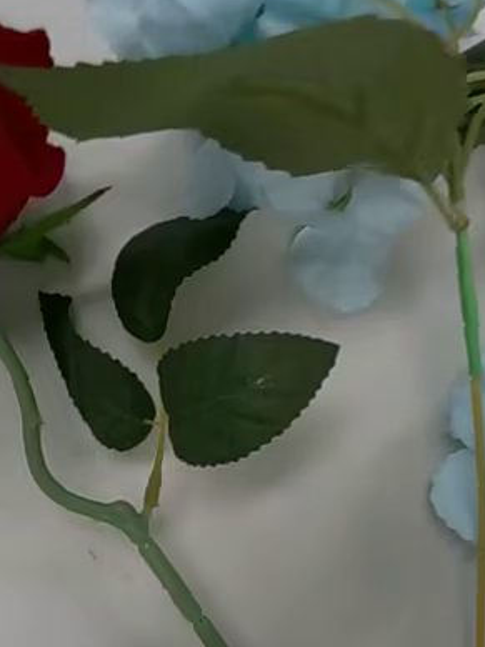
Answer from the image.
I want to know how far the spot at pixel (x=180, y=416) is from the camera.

17.4 cm.

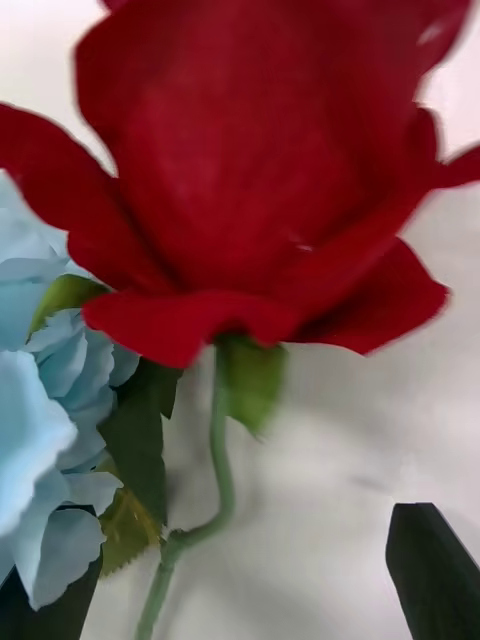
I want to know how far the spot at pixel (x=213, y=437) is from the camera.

12.8 cm.

